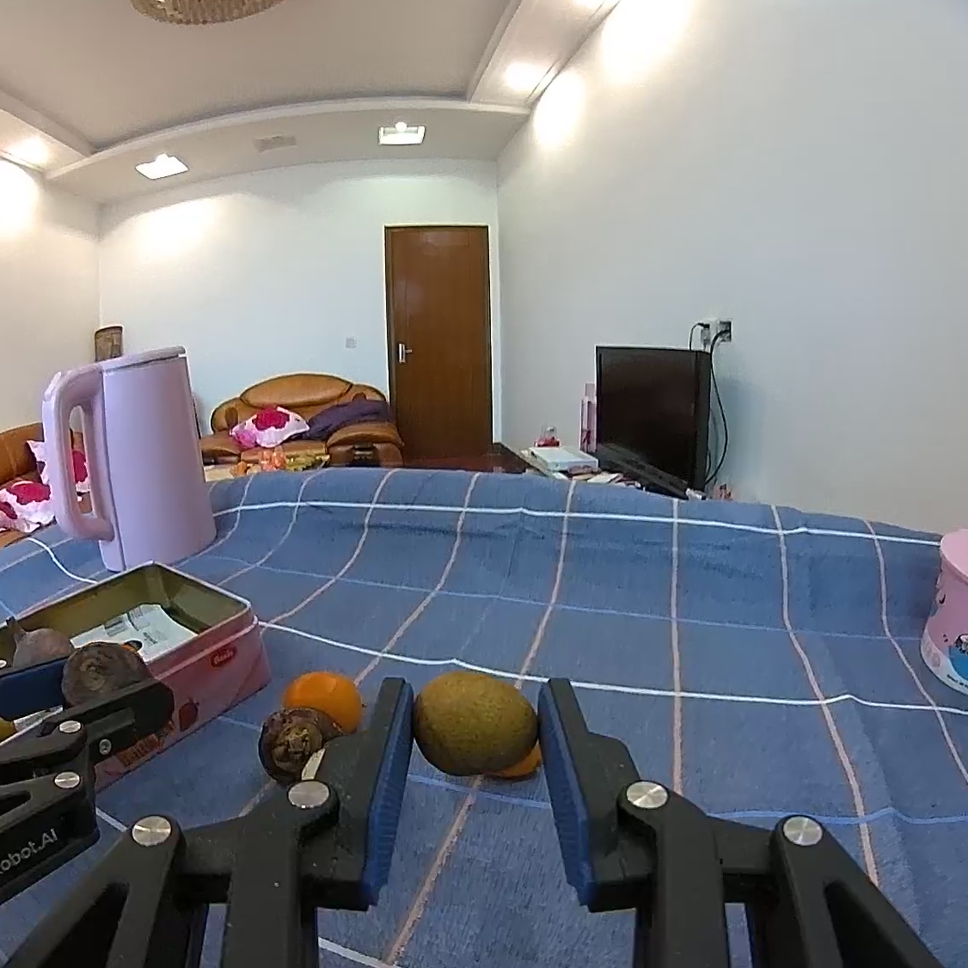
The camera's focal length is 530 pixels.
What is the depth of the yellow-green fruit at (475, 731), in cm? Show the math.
True size ≈ 2.3 cm
Endpoints: (475, 673), (475, 774)
Apparent size = 774 - 673 = 101 px
Depth = focal length * true size / apparent size = 530 * 2.3 / 101 = 12.1 cm
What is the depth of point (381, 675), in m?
0.30
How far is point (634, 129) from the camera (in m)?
1.63
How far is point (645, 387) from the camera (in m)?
1.76
